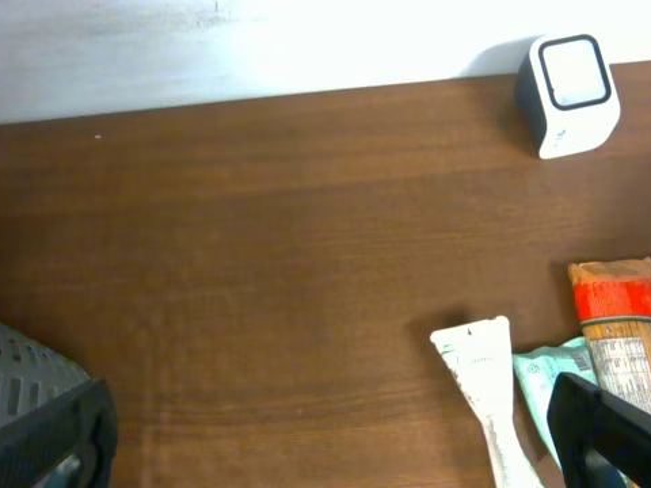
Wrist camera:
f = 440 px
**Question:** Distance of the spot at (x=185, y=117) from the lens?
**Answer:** 61.2 cm or so.

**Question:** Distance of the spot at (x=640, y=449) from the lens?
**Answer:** 6.8 cm or so.

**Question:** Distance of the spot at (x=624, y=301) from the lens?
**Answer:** 43.2 cm or so.

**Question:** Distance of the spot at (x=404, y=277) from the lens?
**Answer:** 49.6 cm or so.

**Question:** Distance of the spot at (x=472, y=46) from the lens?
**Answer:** 56.1 cm or so.

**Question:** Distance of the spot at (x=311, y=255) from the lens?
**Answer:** 51.5 cm or so.

